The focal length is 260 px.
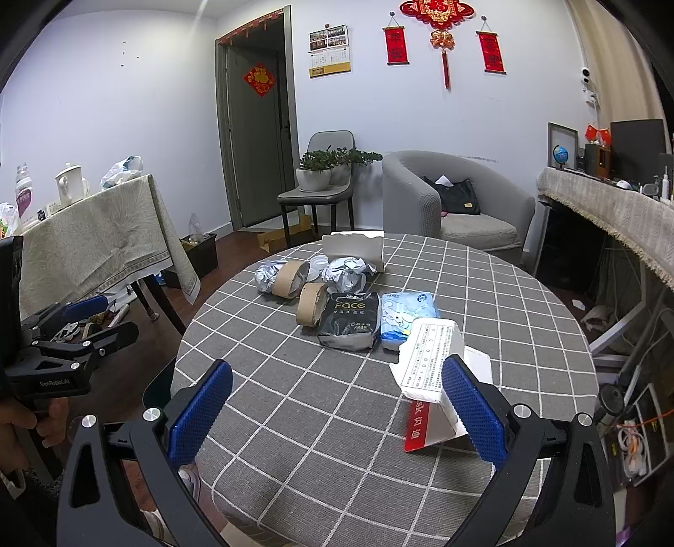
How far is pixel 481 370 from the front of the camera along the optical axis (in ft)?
0.51

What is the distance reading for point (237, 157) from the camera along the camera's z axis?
7.311ft

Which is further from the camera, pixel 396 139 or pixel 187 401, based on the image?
pixel 396 139

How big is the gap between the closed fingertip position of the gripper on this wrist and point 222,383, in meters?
0.06

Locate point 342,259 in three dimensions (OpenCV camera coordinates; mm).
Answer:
(7, -29, 309)

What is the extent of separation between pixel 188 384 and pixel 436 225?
0.95m

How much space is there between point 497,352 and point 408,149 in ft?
5.32

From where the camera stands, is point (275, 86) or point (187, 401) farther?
point (275, 86)

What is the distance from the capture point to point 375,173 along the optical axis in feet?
5.48

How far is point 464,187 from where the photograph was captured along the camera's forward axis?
4.169 feet

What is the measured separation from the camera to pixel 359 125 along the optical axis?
152.9cm

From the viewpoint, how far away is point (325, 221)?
1.98 metres

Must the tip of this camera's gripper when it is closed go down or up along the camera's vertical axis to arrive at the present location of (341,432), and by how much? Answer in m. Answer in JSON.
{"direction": "down", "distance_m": 0.068}

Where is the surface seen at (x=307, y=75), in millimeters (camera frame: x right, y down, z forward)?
(-214, -1549, 1449)

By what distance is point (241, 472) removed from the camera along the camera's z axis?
129 mm

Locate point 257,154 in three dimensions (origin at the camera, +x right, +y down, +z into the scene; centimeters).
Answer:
(-83.1, -135.6, 237.8)

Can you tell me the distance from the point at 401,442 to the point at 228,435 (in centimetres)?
12.4

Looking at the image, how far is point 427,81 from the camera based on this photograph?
119.5 centimetres

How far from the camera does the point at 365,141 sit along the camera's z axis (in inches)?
61.96

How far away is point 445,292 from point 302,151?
6.078 ft

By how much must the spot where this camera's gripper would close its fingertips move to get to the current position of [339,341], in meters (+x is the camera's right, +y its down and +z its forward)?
(0.002, 0.016, 0.101)

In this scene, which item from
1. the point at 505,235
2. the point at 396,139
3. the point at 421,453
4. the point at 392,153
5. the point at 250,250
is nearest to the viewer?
the point at 421,453

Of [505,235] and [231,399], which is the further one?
[505,235]

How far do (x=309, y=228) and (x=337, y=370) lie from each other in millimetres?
1828

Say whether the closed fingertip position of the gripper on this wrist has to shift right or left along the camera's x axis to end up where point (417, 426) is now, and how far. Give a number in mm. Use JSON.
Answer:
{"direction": "right", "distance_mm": 54}

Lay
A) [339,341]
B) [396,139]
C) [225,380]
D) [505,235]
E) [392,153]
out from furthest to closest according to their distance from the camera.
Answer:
[396,139] → [392,153] → [505,235] → [339,341] → [225,380]

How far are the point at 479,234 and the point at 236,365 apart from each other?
108.9cm
